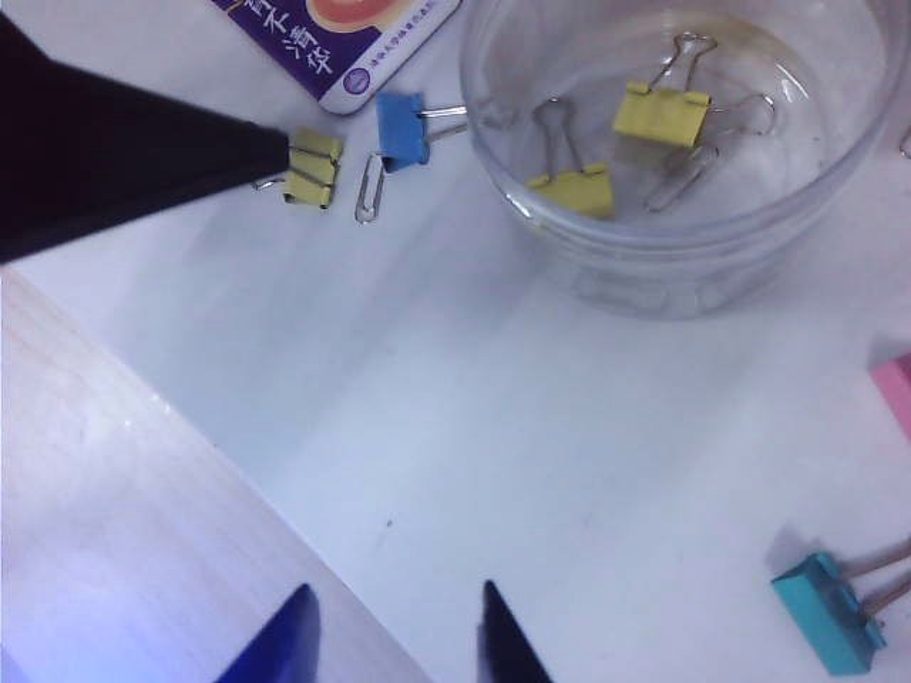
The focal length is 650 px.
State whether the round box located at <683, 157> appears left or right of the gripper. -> right
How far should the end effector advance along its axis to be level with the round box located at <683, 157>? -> 144mm
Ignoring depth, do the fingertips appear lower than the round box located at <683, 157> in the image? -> yes
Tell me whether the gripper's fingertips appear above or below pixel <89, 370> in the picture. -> below
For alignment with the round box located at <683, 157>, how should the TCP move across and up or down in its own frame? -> 75mm to the right and 24mm up
